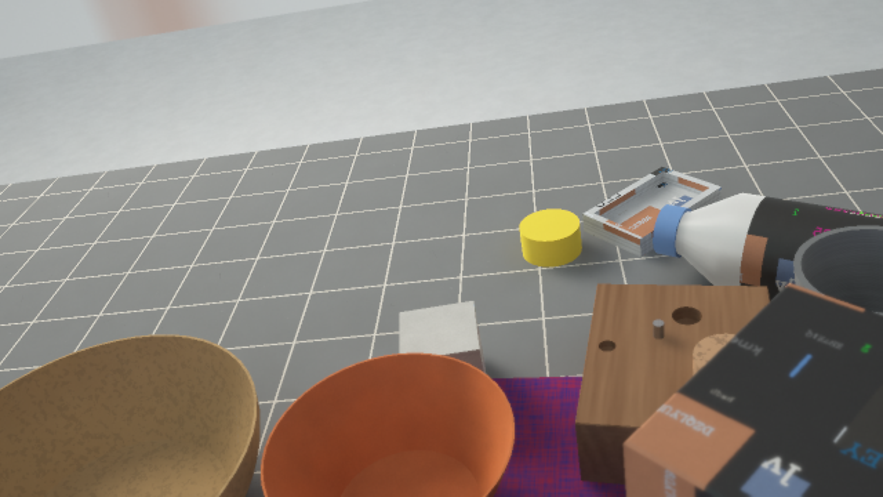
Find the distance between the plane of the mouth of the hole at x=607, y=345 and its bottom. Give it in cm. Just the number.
0.4
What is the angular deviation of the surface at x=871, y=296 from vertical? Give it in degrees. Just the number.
8
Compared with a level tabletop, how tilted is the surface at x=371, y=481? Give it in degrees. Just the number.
0
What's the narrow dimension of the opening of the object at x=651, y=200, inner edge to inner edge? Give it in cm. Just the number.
4.0
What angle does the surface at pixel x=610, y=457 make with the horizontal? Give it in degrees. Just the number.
90
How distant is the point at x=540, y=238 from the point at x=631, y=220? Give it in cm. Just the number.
7.1
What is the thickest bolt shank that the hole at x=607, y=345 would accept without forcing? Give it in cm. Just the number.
0.8
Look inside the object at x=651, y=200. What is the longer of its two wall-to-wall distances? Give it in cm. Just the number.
7.1
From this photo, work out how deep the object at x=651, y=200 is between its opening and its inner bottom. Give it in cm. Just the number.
0.9
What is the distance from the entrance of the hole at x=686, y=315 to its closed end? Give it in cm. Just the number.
0.8
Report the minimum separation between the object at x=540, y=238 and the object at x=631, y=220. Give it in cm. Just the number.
1.0
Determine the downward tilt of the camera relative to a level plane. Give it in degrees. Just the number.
32
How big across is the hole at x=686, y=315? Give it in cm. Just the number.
1.4
